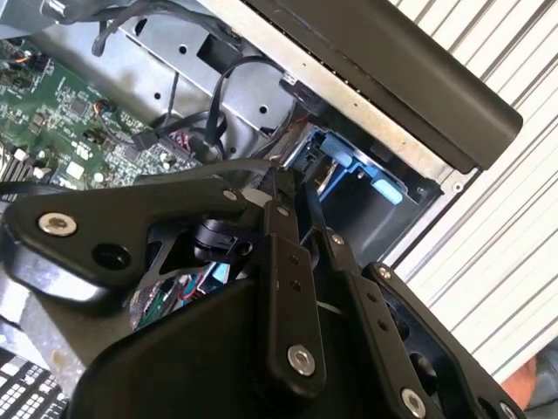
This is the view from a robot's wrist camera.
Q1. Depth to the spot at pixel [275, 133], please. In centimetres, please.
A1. about 22.3 centimeters

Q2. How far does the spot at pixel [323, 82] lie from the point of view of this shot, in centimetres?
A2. about 14.9 centimeters

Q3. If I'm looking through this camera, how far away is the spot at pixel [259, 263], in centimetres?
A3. about 9.2 centimeters

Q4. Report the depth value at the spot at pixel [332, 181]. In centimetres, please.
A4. about 21.2 centimeters

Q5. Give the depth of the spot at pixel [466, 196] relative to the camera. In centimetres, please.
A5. about 33.3 centimeters

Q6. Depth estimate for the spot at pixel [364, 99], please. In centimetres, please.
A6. about 15.0 centimeters

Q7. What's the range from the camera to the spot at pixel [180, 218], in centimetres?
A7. about 9.1 centimeters

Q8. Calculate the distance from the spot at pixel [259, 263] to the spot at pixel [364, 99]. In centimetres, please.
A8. about 9.5 centimeters

